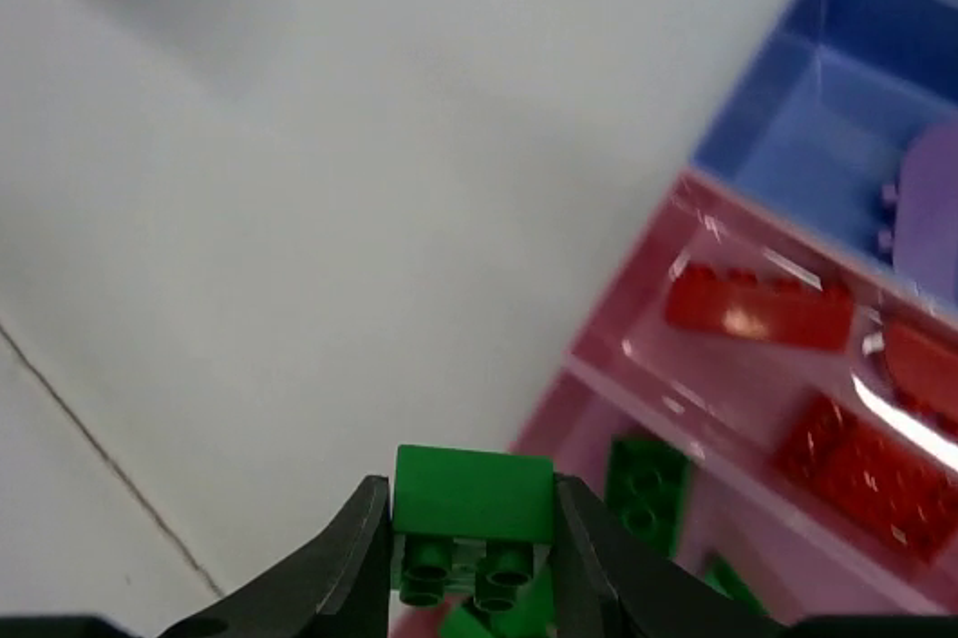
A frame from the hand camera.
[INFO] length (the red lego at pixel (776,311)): 62 millimetres
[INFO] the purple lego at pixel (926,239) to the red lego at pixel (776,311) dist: 52 millimetres
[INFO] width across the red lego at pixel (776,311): 20 millimetres
